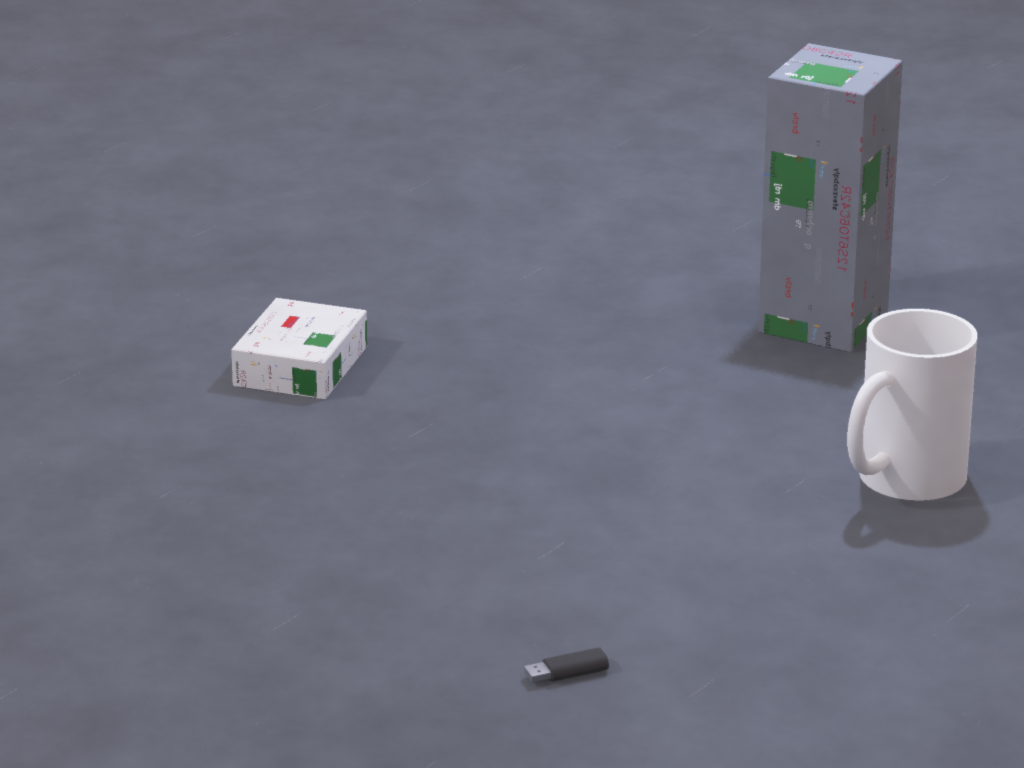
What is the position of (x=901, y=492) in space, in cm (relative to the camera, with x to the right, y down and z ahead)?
(24.8, 6.9, 210.3)

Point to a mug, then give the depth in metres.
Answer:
[915, 405], 2.073 metres

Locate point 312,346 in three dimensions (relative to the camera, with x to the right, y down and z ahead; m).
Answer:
(-0.135, -0.025, 2.233)

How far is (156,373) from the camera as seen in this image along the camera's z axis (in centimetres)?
226.0

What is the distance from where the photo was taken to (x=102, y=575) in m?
2.019

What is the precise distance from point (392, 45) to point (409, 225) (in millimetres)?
369

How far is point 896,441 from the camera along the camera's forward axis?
208.9 centimetres

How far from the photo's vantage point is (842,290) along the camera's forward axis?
7.453 ft

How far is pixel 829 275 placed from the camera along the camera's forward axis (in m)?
2.271

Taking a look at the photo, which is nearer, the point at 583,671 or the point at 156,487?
the point at 583,671

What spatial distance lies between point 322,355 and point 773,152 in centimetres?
33.7

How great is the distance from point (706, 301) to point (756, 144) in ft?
0.955

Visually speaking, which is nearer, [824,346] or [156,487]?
[156,487]

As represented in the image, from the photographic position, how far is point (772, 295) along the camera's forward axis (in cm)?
229.9

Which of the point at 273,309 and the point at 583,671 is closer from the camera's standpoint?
the point at 583,671

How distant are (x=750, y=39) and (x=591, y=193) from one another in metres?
0.354

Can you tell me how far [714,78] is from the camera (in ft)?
8.991

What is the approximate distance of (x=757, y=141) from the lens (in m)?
2.622
